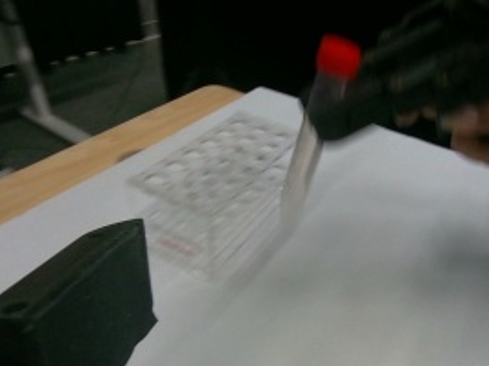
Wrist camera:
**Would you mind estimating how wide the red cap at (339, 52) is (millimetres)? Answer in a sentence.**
The true width of the red cap at (339, 52) is 21 mm.

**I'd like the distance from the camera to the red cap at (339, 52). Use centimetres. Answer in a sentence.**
Relative to the camera, the red cap at (339, 52) sits at a depth of 19.7 cm.

